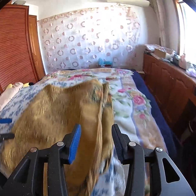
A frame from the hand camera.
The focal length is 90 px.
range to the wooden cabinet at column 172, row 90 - 93.4 centimetres
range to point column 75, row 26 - 152.5 centimetres
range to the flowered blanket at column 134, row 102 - 71.6 centimetres
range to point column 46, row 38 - 164.5 centimetres
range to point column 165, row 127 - 48.5 centimetres
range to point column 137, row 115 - 60.6 centimetres
